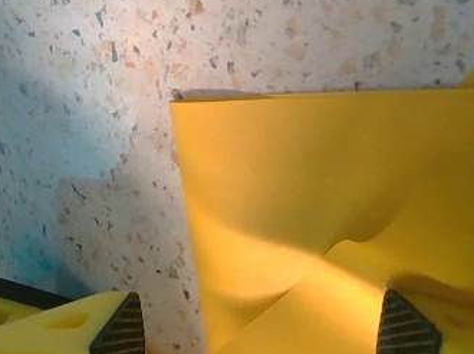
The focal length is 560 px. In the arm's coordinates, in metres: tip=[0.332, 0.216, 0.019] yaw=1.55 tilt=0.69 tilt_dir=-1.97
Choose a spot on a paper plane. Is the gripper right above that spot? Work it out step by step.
Paper plane: at (356, 178)
Going straight down, the gripper lands at: (305, 290)
Offset right in the picture ≈ 0.011 m
Offset up in the picture ≈ 0.023 m
Picture right, in the arm's axes = (cos(yaw), sin(yaw)) = (cos(1.55), sin(1.55)) = (0.021, 1.000)
Picture up, in the arm's axes = (-sin(yaw), cos(yaw)) = (-1.000, 0.021)
Move = offset right × picture right + offset up × picture up = 0.011 × (0.021, 1.000) + 0.023 × (-1.000, 0.021) = (-0.023, 0.011) m
Goal = tip + move = (0.332, 0.216) + (-0.023, 0.011) = (0.309, 0.227) m
Length of the move = √((-0.023)² + 0.011²) = 0.025 m
Lined up (within 0.02 m)? 0.025 ≥ 0.02, so no
